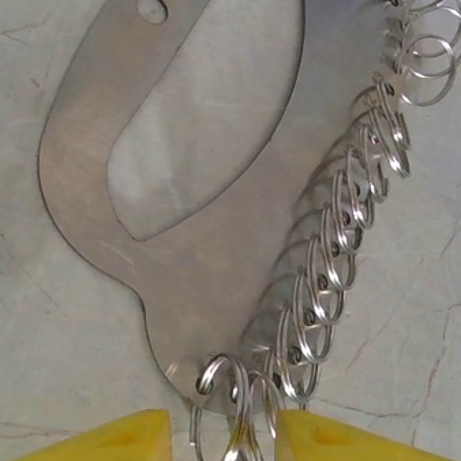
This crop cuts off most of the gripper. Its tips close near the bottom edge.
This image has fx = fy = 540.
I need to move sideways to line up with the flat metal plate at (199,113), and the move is 0.5 cm to the left.
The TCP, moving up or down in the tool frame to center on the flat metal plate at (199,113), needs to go 4.2 cm up.
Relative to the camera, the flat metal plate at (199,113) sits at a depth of 13.2 cm.
